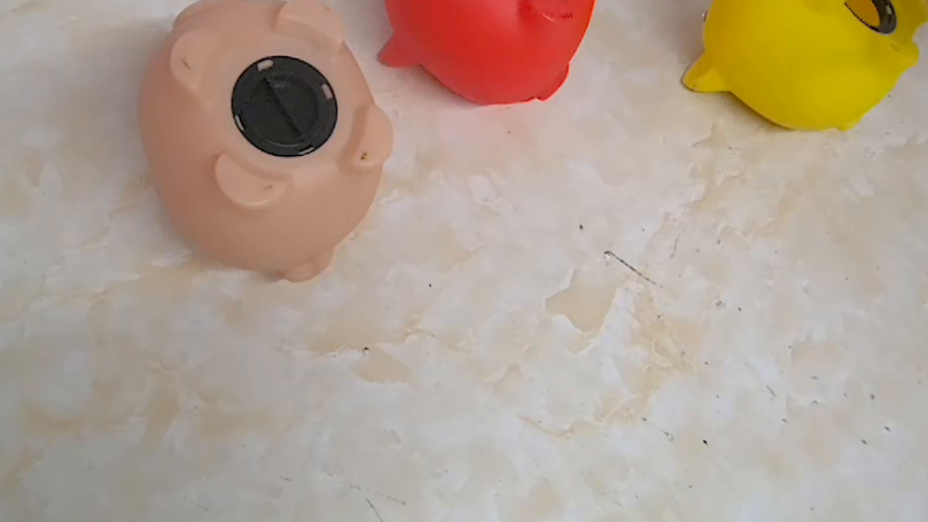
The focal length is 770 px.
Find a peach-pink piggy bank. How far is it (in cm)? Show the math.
Pixel: (264, 126)
Edges: (156, 188), (366, 84)
Span in pixels = sqrt((366 - 156)^2 + (188 - 84)^2) = 234 px
Real span: about 9.7 cm
Depth = focal length * real span / span in pixels = 770 * 9.7 / 234 = 31.9 cm
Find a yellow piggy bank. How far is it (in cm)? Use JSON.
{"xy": [806, 26], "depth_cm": 42.2}
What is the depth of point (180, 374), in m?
0.348
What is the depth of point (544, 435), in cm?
36.7
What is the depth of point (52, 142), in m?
0.393
